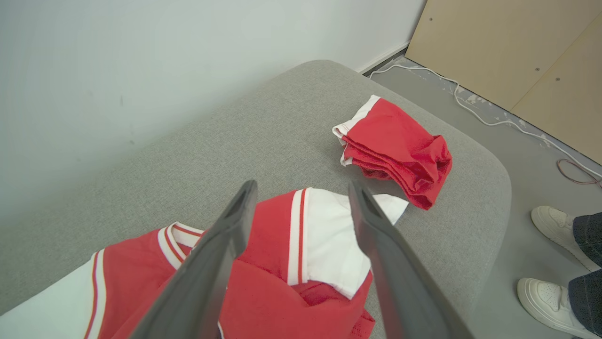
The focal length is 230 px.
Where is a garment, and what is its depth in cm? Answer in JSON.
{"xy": [392, 147], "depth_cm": 29.2}
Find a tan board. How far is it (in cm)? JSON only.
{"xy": [490, 39], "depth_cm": 98.0}
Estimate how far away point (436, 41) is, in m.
1.124
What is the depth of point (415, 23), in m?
1.166
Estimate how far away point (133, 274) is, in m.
0.218
